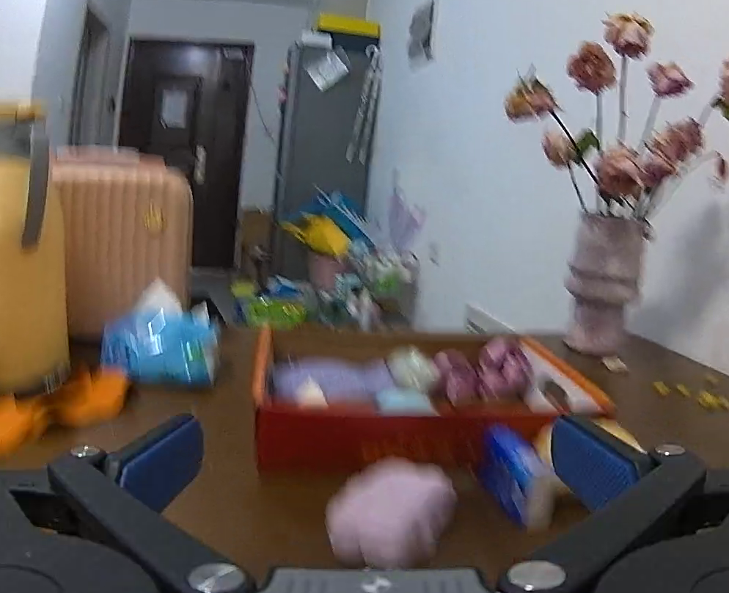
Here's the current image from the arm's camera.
Q: Say the depth of the surface at <245, 205>. [feet] Answer in a sentence.
A: Measured from the camera, the surface at <245, 205> is 16.1 ft away.
Q: Which lies at the greater depth: the surface at <53, 103> or the surface at <261, 417>? Answer in a sentence.
A: Of the surface at <53, 103> and the surface at <261, 417>, the camera is farther from the surface at <53, 103>.
Q: distance camera the surface at <375, 141>
[feet] Tell me briefly.
A: The surface at <375, 141> sits 10.8 ft from the camera.
Q: Compute the depth of the surface at <130, 137> in camera coordinates. [feet] Answer in a sentence.
A: The distance from the camera to the surface at <130, 137> is 14.8 ft.
Q: closer to camera: the surface at <102, 246> or the surface at <704, 26>? Answer in a sentence.
A: Measured from the camera, the closer of the surface at <102, 246> and the surface at <704, 26> is the surface at <102, 246>.
Q: I'd like to know the distance between the surface at <375, 141> and the surface at <102, 246>. [feet] Answer in a sentence.
A: The straight-line distance between the surface at <375, 141> and the surface at <102, 246> is 9.2 ft.
